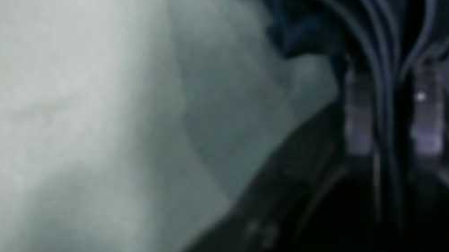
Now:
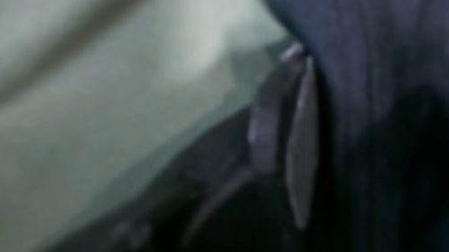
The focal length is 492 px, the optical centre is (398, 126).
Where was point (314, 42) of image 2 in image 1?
moved
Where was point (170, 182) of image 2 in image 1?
on the gripper
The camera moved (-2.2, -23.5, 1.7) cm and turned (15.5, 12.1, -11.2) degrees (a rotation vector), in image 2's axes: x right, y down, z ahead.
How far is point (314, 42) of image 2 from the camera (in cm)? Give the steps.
Match in image 1: it moved, so can't triangulate
Depth ≈ 11.6 cm
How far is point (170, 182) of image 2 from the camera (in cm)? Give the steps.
Match in image 1: it moves with the camera, so can't triangulate
Depth ≈ 7.4 cm
